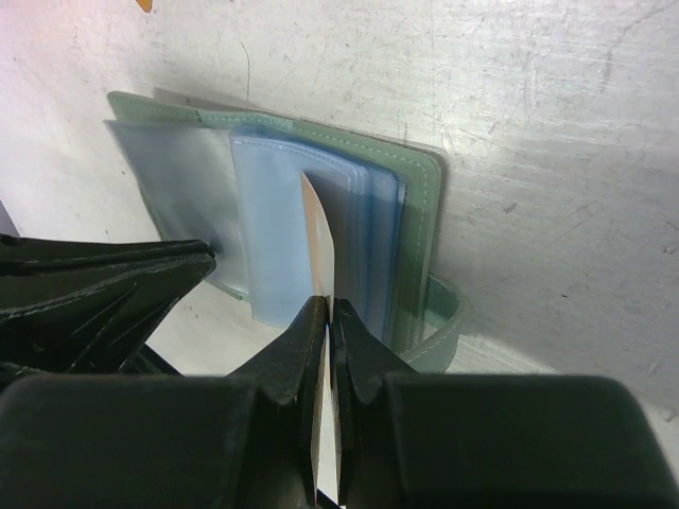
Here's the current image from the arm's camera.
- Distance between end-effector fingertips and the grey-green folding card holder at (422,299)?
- 33 millimeters
